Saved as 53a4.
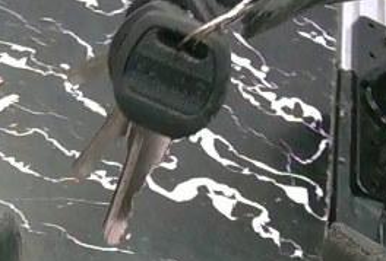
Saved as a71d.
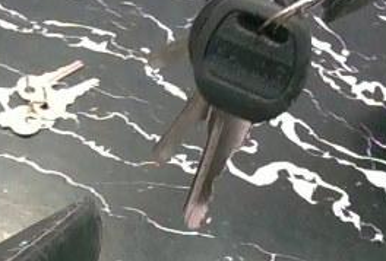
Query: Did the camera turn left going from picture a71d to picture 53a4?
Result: No
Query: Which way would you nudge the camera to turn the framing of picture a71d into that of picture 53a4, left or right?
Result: Right
